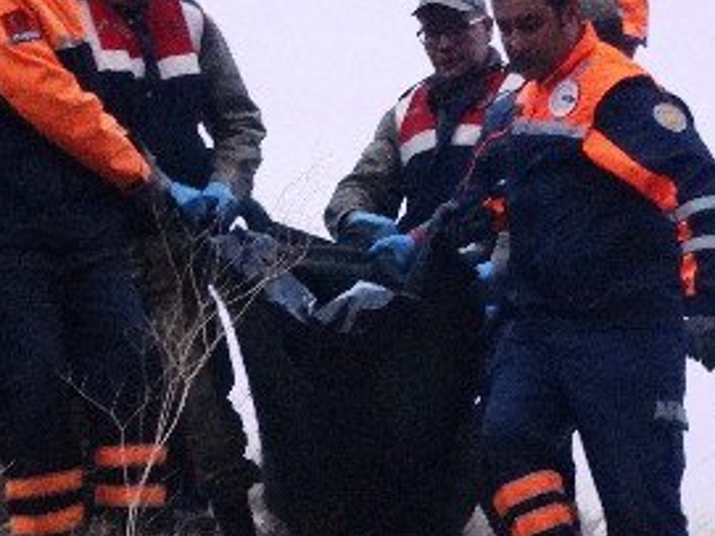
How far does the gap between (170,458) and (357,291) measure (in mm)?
786

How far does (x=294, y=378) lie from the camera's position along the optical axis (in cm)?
699

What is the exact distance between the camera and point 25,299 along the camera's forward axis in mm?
6607

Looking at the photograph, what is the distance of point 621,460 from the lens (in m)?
6.42

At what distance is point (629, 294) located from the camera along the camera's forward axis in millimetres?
6483

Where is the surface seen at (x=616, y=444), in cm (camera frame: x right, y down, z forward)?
(65, 45, 643)

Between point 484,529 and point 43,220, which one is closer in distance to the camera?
point 43,220

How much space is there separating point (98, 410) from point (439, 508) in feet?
3.57

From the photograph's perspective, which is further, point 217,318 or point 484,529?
point 484,529

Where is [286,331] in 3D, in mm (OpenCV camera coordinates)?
(-196, 174, 6948)

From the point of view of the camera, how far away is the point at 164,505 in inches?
274

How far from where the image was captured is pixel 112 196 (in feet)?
22.3

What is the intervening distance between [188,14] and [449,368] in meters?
1.31

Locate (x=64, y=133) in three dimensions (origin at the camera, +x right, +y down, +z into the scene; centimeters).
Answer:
(-75, -35, 651)

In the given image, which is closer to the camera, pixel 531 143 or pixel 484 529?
pixel 531 143

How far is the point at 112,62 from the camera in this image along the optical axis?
7159 millimetres

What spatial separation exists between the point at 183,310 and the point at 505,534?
3.54 ft

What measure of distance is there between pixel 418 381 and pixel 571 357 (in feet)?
2.04

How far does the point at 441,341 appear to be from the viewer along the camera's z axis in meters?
6.98

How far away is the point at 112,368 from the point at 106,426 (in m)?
0.17

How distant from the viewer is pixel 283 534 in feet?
23.8
